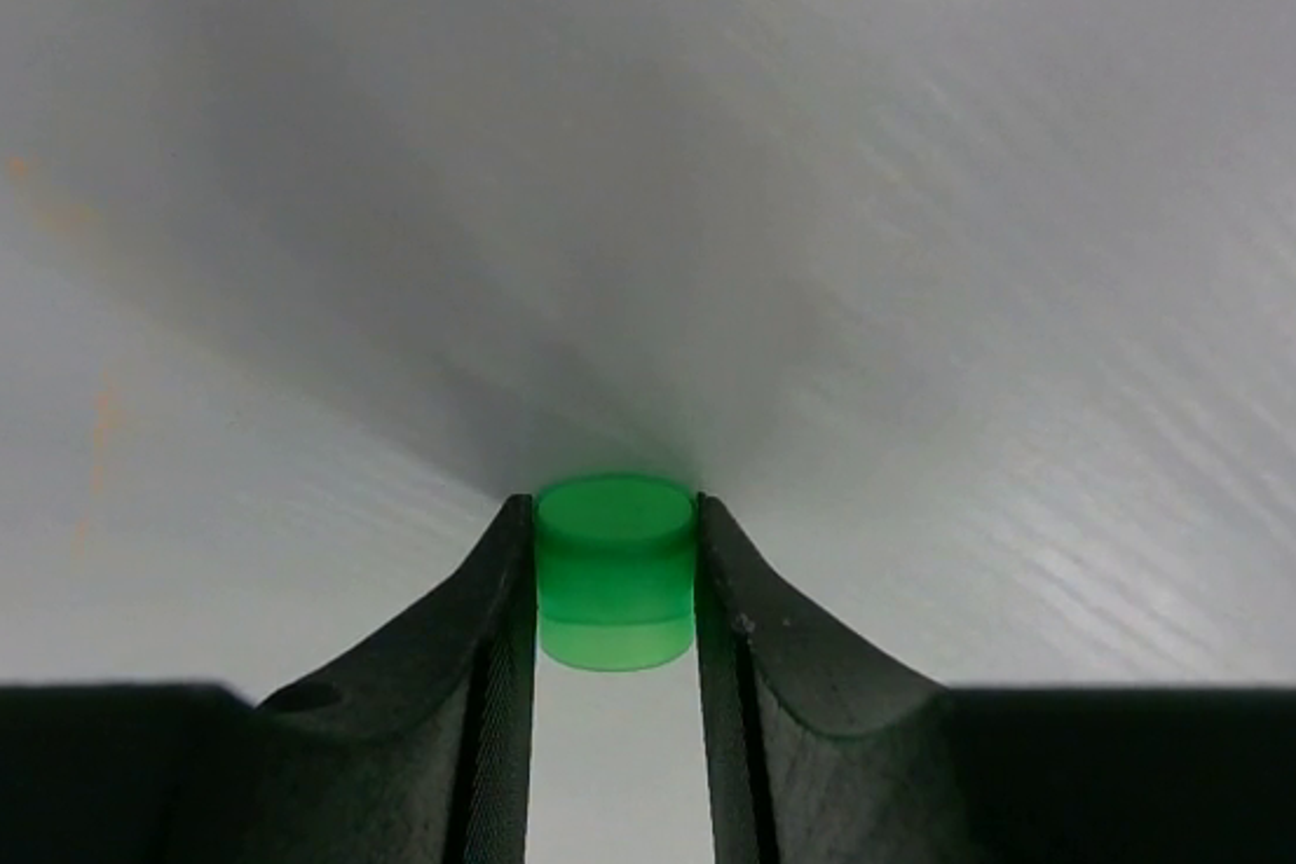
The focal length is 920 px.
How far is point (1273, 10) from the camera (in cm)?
11.1
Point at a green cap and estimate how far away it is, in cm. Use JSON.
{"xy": [615, 574], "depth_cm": 13.7}
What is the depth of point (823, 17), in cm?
11.3
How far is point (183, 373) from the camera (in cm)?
14.3
